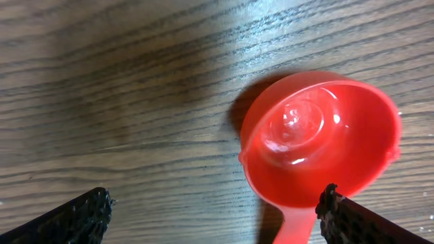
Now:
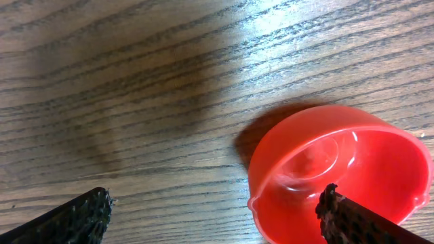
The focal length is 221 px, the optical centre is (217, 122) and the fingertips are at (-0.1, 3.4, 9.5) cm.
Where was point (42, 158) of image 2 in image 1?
[57, 133]
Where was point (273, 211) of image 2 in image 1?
[264, 172]
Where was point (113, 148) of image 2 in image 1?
[121, 124]
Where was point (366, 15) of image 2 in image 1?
[345, 3]
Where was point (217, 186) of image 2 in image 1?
[214, 160]
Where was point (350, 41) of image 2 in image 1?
[332, 26]
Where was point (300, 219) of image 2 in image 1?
[290, 182]
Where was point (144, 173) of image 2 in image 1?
[148, 148]
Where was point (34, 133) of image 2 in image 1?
[50, 109]
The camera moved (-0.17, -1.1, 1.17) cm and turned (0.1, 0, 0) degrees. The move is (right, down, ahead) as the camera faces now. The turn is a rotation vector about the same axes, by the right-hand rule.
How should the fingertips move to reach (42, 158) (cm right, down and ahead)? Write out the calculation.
Match in image 1: (57, 133)
Lens distortion: small
With the camera's turn undone = (57, 133) rotated by (-0.1, 0, 0) degrees = (57, 133)
Shift in y = 133 - 158 = -25 px
Pixels from centre = 133 - 122 = 11 px
Depth = (focal length * move down - pixels from centre * move ahead) / shift = (221 * (-1.1) - 11 * 1.17) / (-25) = (-243.1 - 12.87) / (-25) = -255.97 / (-25) = 10.2 cm
Right of the camera = (x - centre x) * depth / focal length = (42 - 217) * 10.2 / 221 = -8.1 cm
Down from the camera = (y - centre y) * depth / focal length = (158 - 122) * 10.2 / 221 = 1.7 cm
From the fingertips = (right, down, depth) - fingertips = (-8.1, 1.7, 10.2) - (-0.1, 3.4, 9.5) = (-8.0, -1.7, 0.7) cm
Between the fingers? no
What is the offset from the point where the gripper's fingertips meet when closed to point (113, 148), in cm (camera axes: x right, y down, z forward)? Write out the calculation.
Match in image 1: (121, 124)
Lens distortion: small
With the camera's turn undone = (121, 124) rotated by (-0.1, 0, 0) degrees = (121, 124)
Shift in y = 124 - 148 = -24 px
Pixels from centre = 124 - 122 = 2 px
Depth = (focal length * move down - pixels from centre * move ahead) / shift = (221 * (-1.1) - 2 * 1.17) / (-24) = (-243.1 - 2.34) / (-24) = -245.44 / (-24) = 10.2 cm
Right of the camera = (x - centre x) * depth / focal length = (113 - 217) * 10.2 / 221 = -4.8 cm
Down from the camera = (y - centre y) * depth / focal length = (148 - 122) * 10.2 / 221 = 1.2 cm
From the fingertips = (right, down, depth) - fingertips = (-4.8, 1.2, 10.2) - (-0.1, 3.4, 9.5) = (-4.7, -2.2, 0.7) cm
Between the fingers? no
